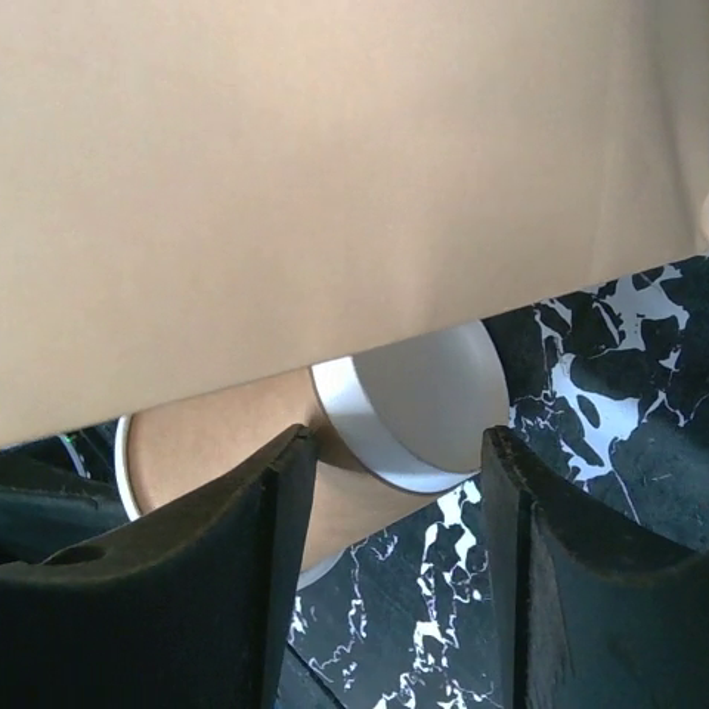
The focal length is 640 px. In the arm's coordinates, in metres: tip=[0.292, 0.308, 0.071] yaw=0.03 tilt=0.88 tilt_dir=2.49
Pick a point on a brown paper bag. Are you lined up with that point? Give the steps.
Brown paper bag: pixel (158, 200)
Spot straight below the gripper: (394, 436)
Gap right in the picture ≈ 0.009 m (as if seen from straight overhead; perspective puts the point's pixel left of the landing spot)
Gap up in the picture ≈ 0.060 m
Picture right, in the arm's axes = (cos(yaw), sin(yaw)) = (cos(0.03), sin(0.03)) = (1.000, 0.030)
Picture up, in the arm's axes = (-sin(yaw), cos(yaw)) = (-0.030, 1.000)
Move = gap right × picture right + gap up × picture up = 0.009 × (1.000, 0.030) + 0.060 × (-0.030, 1.000) = (0.007, 0.060) m
New position = tip + move = (0.292, 0.308) + (0.007, 0.060) = (0.299, 0.368) m
Distance to move = √(0.007² + 0.060²) = 0.060 m
Lined up (within 0.02 m)? 0.060 ≥ 0.02, so no
